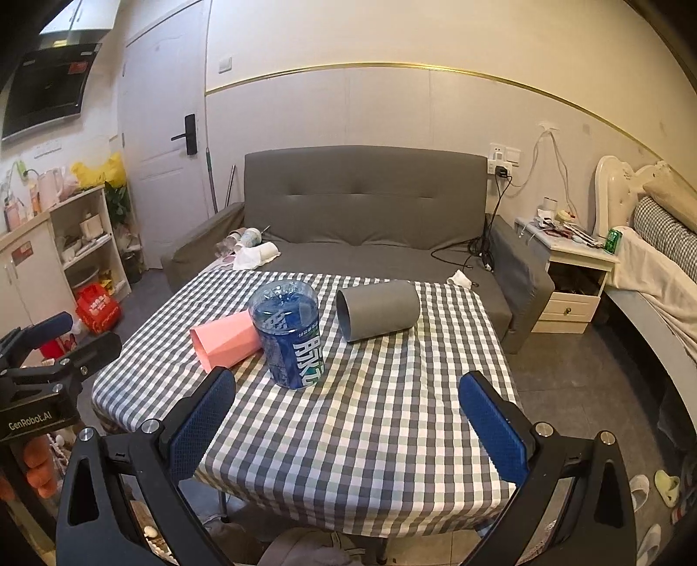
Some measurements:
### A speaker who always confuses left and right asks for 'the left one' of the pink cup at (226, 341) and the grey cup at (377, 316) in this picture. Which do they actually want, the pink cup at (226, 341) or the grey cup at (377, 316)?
The grey cup

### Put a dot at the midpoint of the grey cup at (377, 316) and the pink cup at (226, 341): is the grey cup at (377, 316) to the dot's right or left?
Right

